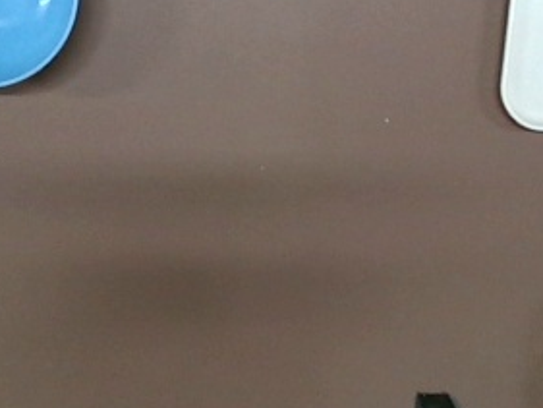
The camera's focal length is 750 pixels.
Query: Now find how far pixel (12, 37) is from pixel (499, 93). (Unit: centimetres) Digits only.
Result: 36.8
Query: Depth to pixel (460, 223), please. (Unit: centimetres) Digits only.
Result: 59.8
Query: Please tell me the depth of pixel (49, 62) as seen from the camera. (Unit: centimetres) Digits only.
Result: 54.9
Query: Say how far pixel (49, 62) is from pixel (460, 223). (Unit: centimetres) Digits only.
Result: 34.1
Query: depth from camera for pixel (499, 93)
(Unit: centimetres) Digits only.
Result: 57.4
